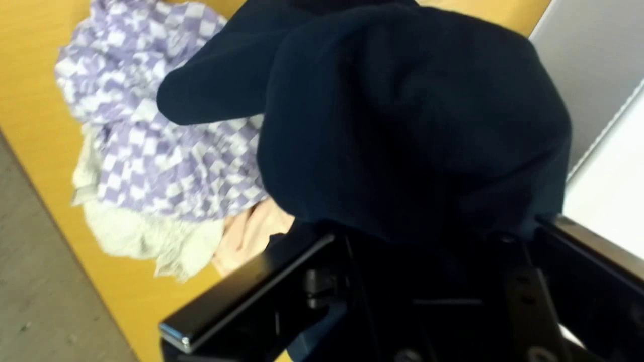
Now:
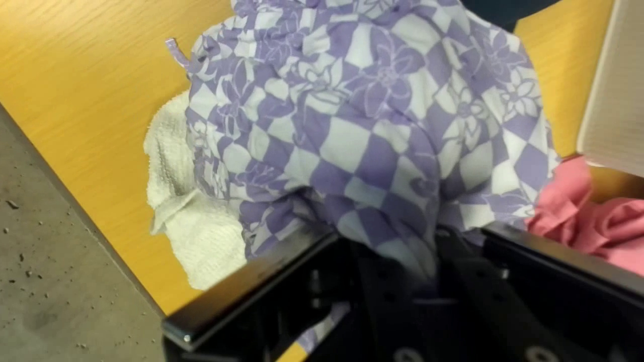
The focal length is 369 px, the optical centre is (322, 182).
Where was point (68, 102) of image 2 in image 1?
[21, 82]
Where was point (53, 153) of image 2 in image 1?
[2, 117]
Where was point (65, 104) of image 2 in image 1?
[18, 84]
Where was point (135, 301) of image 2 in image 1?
[54, 246]
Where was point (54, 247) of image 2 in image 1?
out of view
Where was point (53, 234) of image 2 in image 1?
out of view
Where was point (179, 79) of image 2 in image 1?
hidden
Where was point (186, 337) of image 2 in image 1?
on the gripper
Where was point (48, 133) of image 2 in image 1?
out of view
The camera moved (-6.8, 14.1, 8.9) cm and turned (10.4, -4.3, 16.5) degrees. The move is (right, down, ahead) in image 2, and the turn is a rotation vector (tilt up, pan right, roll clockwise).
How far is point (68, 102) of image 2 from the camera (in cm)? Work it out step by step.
Same point in image 1: (21, 82)
Lens distortion: small
Without the rotation = (21, 82) rotated by (-10.4, 4.3, -16.5) degrees = (62, 233)
Shift in y = 233 - 102 = 131 px
Pixels from centre = 233 - 182 = 51 px
Depth = (focal length × move down - pixels from centre × move ahead) / shift = (369 × 14.1 - 51 × 8.9) / 131 = (5202.9 - 453.9) / 131 = 4749 / 131 = 36.3 cm
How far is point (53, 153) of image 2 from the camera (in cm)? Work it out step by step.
Same point in image 1: (2, 117)
Lens distortion: small
Without the rotation = (2, 117) rotated by (-10.4, 4.3, -16.5) degrees = (50, 270)
Shift in y = 270 - 153 = 117 px
Pixels from centre = 270 - 182 = 88 px
Depth = (focal length × move down - pixels from centre × move ahead) / shift = (369 × 14.1 - 88 × 8.9) / 117 = (5202.9 - 783.2) / 117 = 4419.7 / 117 = 37.8 cm
